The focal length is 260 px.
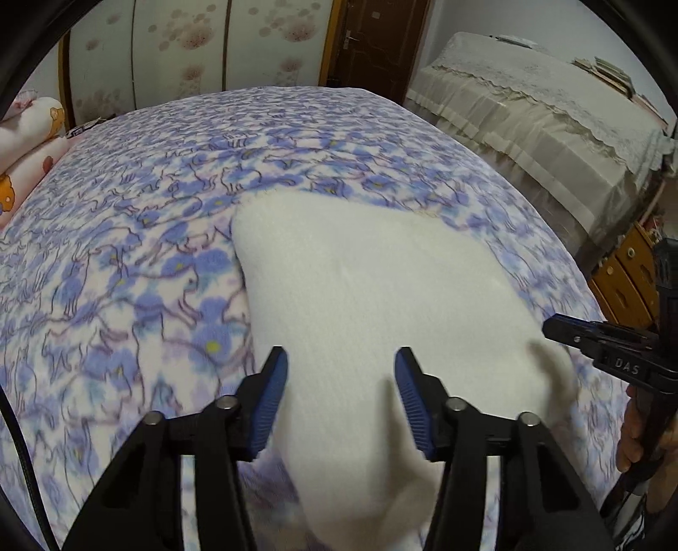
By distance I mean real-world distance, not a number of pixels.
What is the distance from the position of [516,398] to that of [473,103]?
144.1 cm

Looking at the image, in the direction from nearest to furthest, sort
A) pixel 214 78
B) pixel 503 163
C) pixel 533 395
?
1. pixel 533 395
2. pixel 503 163
3. pixel 214 78

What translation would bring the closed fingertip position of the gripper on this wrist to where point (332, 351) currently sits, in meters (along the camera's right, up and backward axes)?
(-0.003, -0.003, -0.019)

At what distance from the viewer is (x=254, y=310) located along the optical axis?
7.11 inches

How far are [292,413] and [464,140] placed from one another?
142.6 cm

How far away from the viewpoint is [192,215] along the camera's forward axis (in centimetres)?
31.9

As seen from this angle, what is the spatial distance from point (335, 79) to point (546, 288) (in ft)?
8.38

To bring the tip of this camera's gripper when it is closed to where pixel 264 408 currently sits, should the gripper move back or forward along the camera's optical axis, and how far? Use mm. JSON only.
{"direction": "back", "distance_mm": 52}

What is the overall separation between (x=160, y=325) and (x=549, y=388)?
379 mm

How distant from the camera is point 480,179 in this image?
0.51 m

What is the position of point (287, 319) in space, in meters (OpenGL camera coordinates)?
(-0.032, -0.020, -0.163)

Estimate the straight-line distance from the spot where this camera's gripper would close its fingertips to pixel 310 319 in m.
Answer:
0.04

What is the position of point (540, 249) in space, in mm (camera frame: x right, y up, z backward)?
(396, 75, -394)

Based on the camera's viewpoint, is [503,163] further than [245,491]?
Yes

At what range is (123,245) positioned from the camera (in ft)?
0.89

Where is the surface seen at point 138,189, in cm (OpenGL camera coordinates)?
(-36.6, 18.1, -35.2)

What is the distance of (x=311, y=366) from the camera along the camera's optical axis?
5.72 inches

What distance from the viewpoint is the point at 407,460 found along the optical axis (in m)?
0.12

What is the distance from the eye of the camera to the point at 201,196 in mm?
347

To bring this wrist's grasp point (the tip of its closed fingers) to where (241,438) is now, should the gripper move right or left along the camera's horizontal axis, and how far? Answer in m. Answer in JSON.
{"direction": "left", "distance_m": 0.027}

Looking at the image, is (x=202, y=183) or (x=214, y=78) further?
(x=214, y=78)

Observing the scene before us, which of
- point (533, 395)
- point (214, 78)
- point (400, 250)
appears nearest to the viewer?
point (533, 395)

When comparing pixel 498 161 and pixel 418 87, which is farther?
pixel 418 87

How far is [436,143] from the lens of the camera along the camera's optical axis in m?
0.62

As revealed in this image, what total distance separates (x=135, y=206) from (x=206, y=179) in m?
0.13

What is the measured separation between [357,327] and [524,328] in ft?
0.59

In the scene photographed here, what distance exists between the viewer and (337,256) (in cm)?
20.5
